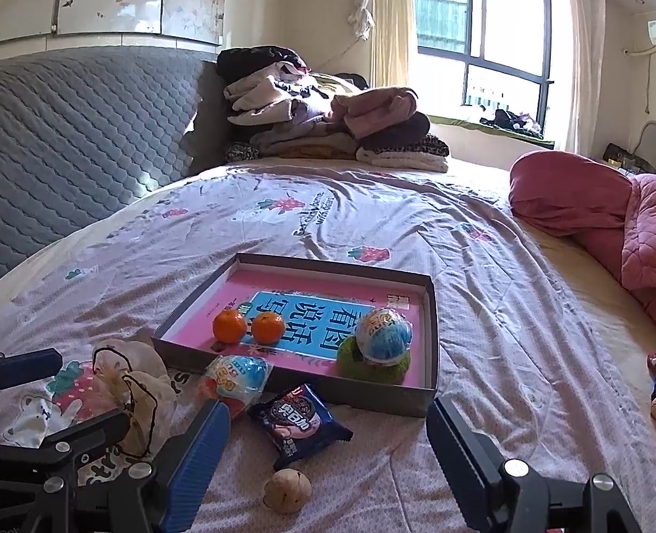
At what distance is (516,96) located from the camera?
277.9 centimetres

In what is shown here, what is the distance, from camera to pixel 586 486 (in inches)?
2.14

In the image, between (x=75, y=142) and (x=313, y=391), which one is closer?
(x=313, y=391)

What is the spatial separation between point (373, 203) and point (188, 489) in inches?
30.76

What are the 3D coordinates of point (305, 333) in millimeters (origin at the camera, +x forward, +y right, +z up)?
(379, -27, -78)

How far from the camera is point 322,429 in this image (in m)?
0.233

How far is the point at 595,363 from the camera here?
31.8 centimetres

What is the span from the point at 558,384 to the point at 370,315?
0.796 feet

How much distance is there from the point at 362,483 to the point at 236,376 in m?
0.134

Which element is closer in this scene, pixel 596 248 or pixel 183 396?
pixel 183 396

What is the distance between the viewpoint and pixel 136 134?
3.018 ft

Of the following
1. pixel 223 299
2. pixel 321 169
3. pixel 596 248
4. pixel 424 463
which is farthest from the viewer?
pixel 321 169

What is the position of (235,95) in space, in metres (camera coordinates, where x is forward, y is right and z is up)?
(1.376, -0.435, 0.833)

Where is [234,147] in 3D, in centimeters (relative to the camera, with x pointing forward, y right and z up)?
(142.6, -43.0, 56.9)

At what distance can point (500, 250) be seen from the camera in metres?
0.613

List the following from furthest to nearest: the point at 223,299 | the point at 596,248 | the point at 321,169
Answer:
the point at 321,169 > the point at 596,248 > the point at 223,299

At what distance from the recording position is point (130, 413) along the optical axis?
23.1 cm

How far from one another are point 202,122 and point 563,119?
2865 mm

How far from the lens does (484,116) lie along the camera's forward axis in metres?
2.670

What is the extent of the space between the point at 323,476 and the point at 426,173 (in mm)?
1207

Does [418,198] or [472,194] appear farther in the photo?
[472,194]

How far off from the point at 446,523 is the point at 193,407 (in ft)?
0.804

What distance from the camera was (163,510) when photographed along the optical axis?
2.13 inches
